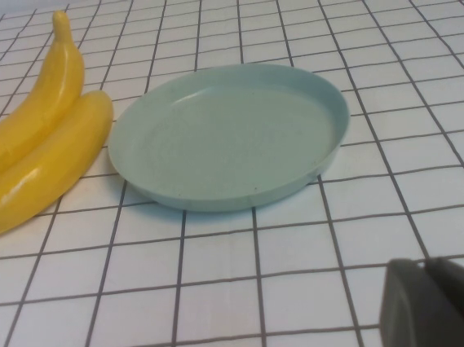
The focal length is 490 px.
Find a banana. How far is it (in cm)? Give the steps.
Position in the image: (15, 195)
Edges: (29, 153), (63, 192)
Size in pixels = sqrt((63 - 29)**2 + (192 - 153)**2) = 52 px
True size ~ 3.7 cm
Depth = focal length * true size / size in pixels = 490 * 3.7 / 52 = 34.9 cm
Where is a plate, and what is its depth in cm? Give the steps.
Position in the image: (232, 138)
Edges: (110, 158), (348, 118)
Size in pixels = sqrt((348 - 110)**2 + (158 - 118)**2) = 241 px
True size ~ 18.4 cm
Depth = focal length * true size / size in pixels = 490 * 18.4 / 241 = 37.4 cm
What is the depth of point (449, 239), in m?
0.30
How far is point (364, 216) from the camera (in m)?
0.32
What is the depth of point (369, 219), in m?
0.32
